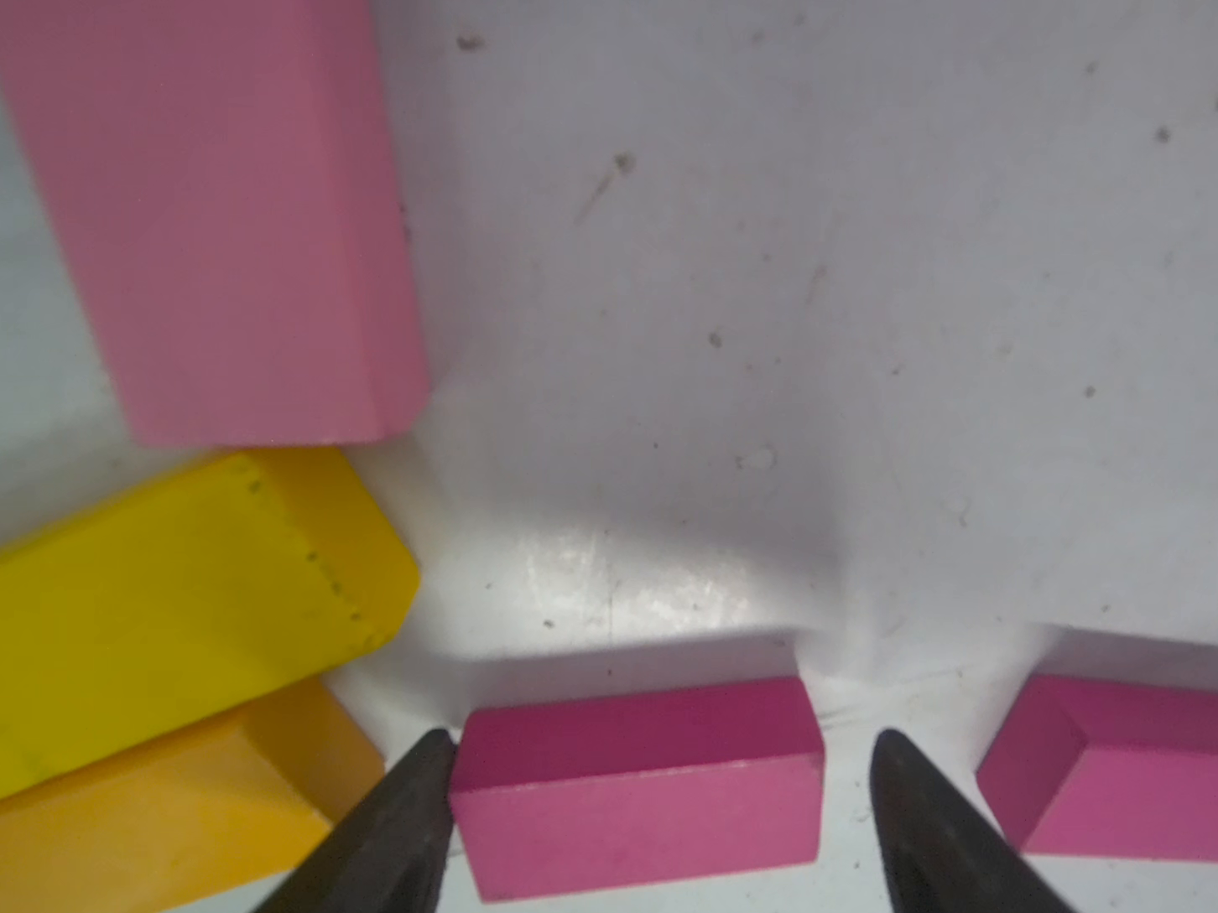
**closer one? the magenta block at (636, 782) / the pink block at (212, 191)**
the pink block

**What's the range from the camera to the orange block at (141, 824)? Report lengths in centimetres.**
around 8.5 centimetres

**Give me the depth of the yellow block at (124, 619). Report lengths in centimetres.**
around 7.3 centimetres

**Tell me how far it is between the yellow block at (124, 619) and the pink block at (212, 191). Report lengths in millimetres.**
around 55 millimetres

